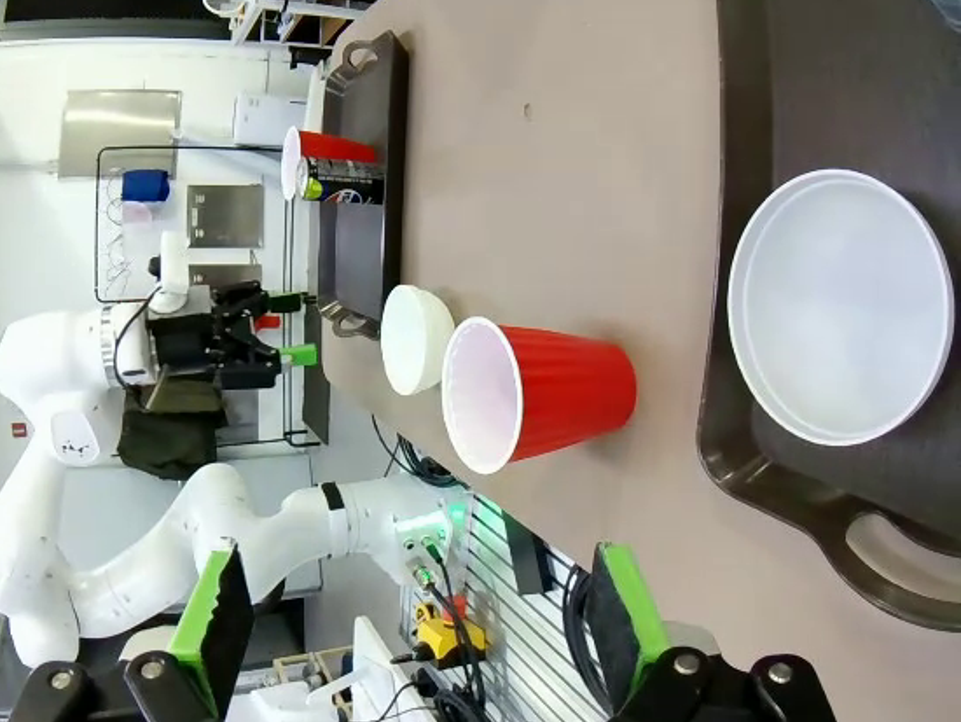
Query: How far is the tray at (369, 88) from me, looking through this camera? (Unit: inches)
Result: around 32 inches
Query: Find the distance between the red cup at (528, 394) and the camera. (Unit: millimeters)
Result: around 351 millimeters
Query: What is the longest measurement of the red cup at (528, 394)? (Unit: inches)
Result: around 5 inches
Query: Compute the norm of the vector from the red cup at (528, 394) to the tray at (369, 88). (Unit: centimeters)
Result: around 63 centimeters
